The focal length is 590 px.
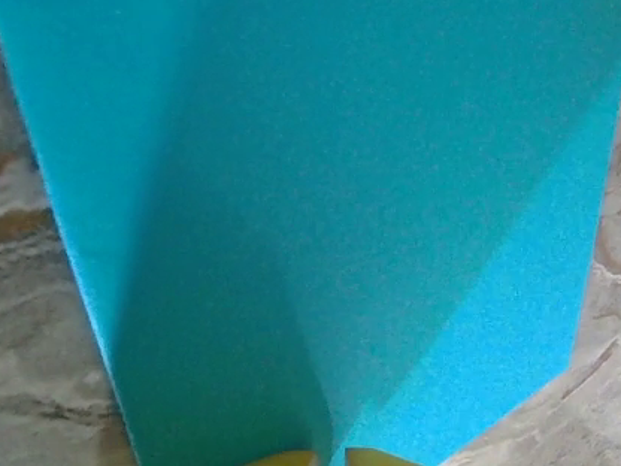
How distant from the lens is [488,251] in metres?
0.097

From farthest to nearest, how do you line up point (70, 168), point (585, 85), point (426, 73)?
point (585, 85)
point (426, 73)
point (70, 168)

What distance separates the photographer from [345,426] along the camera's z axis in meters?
0.090

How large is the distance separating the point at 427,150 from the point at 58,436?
0.056 m

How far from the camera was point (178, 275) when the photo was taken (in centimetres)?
6.2

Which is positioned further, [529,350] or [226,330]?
[529,350]

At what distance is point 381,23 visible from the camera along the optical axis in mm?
66

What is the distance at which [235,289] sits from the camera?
0.221 feet

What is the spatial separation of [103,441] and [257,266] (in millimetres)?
26

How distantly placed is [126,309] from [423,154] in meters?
0.043

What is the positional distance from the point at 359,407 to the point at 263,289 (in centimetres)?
3.2

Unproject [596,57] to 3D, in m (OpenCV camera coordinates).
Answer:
(0.046, -0.028, 0.095)

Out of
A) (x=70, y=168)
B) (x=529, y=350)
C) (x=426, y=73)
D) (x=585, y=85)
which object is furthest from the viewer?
(x=529, y=350)

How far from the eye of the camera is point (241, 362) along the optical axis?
0.236ft

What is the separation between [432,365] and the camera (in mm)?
99

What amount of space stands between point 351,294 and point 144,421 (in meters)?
0.031

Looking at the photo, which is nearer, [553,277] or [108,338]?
[108,338]

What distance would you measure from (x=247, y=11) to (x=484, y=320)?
71mm

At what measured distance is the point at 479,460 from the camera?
5.07 inches

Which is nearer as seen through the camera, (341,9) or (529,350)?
(341,9)

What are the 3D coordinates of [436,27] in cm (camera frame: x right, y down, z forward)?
(1.5, -2.5, 7.2)

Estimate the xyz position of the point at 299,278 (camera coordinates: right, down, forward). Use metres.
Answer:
(-0.001, 0.006, 0.073)

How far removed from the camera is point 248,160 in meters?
0.062
